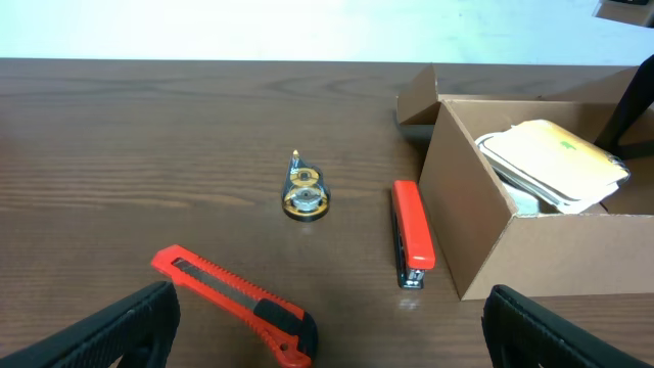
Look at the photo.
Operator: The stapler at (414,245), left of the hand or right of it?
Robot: Right
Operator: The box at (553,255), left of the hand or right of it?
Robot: Right
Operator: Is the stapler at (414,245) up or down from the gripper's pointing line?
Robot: Down
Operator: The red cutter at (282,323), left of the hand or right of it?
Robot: Left
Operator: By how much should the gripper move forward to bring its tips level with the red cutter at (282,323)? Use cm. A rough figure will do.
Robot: 9 cm
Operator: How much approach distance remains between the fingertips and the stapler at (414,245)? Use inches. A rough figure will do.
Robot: 5 in
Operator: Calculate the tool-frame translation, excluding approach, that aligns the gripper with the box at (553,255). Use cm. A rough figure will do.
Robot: Right by 15 cm, down by 7 cm
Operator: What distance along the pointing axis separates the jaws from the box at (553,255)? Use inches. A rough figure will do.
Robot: 4 in
